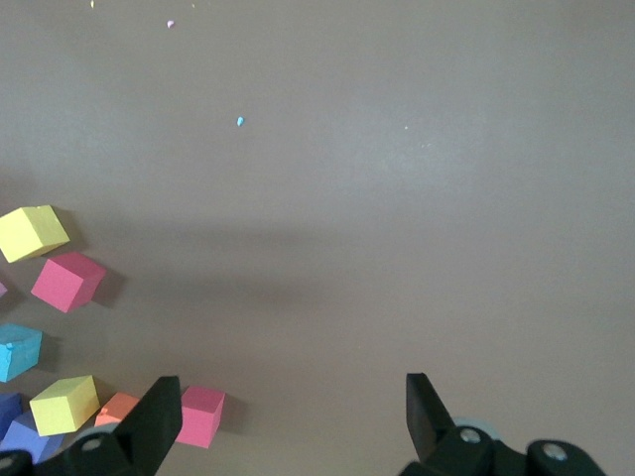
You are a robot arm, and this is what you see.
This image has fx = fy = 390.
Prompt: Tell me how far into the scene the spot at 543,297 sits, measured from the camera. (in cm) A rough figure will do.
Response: 58

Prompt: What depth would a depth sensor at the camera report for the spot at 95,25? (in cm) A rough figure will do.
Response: 56

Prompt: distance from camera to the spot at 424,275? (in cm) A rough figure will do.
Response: 59

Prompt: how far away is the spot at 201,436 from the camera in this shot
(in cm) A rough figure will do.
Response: 58

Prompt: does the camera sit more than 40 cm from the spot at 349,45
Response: Yes.

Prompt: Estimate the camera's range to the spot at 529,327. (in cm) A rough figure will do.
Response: 59

